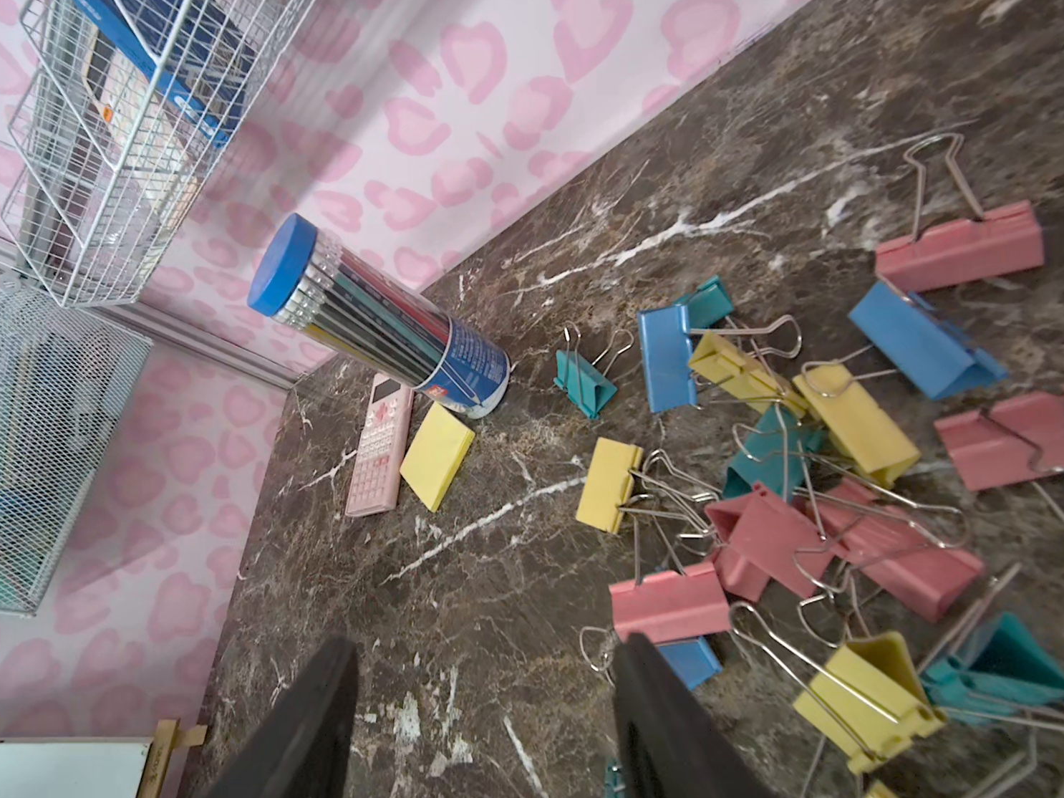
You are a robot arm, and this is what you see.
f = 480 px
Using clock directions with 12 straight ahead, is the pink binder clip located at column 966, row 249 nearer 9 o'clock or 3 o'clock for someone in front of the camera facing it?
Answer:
9 o'clock
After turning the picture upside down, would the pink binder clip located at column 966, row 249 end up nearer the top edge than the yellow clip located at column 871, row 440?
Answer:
no
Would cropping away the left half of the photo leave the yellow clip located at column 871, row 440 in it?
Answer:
yes
